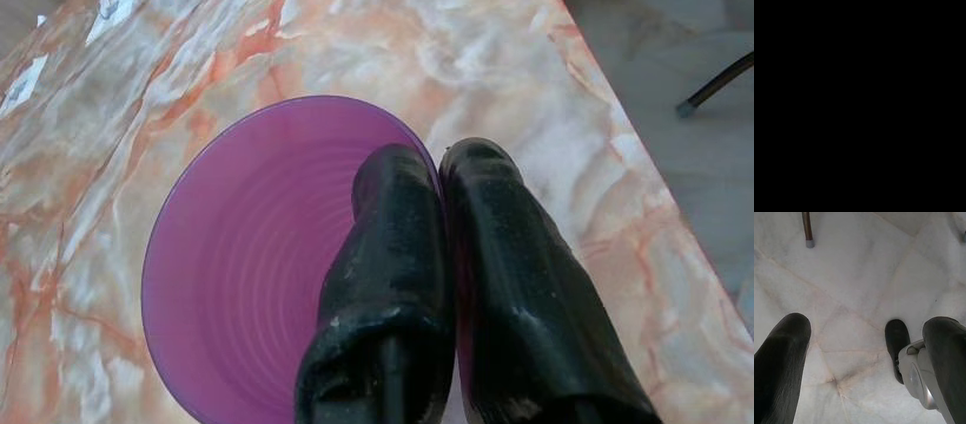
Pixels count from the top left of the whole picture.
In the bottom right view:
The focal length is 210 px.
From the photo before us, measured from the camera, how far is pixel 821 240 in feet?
2.097

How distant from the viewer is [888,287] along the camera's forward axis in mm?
628

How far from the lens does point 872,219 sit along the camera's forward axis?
0.631 m

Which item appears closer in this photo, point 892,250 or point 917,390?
point 917,390

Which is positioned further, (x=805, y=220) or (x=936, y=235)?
(x=936, y=235)

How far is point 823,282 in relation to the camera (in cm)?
63.9

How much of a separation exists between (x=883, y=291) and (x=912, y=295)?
0.286 feet

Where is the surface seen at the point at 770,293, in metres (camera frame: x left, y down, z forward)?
(0.285, -0.078, 0.652)

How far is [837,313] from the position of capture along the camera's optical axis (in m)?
0.639

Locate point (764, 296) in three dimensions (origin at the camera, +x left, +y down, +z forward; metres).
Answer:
(0.304, -0.067, 0.654)

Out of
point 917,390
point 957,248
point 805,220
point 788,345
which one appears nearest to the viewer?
point 788,345

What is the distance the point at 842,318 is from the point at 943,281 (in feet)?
1.044

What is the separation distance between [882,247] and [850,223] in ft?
0.406

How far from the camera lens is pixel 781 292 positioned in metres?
0.649

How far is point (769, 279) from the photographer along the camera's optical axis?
0.655 metres

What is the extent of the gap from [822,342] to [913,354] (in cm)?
35.8

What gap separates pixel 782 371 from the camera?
64 millimetres
